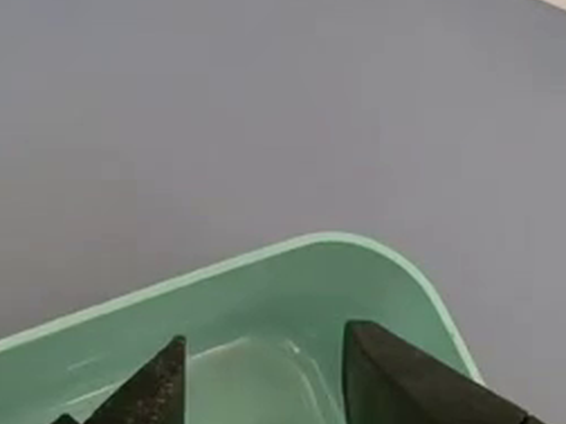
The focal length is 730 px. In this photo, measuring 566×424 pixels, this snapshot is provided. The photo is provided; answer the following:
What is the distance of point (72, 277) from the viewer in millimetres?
214

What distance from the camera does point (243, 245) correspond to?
0.24 m

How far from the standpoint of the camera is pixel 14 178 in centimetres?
21.8

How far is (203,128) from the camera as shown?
250 millimetres

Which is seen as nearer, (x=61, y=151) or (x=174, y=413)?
(x=174, y=413)

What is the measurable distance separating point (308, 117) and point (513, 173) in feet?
0.28

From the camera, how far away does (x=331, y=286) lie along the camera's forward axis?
19.5 centimetres

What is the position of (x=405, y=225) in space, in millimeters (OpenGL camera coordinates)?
(42, -5, -266)

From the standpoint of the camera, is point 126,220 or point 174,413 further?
point 126,220

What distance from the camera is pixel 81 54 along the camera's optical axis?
0.24 m

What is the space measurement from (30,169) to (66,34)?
0.05m

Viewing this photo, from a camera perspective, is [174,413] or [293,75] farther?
[293,75]

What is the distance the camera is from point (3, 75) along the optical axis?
22.9cm

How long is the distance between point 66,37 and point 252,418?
140mm

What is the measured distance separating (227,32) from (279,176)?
0.192 feet

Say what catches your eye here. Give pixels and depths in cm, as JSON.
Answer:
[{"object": "teal tray", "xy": [376, 279], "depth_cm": 18.9}]

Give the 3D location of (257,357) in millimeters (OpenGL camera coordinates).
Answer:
(-8, -44, -219)

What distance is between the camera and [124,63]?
248 mm
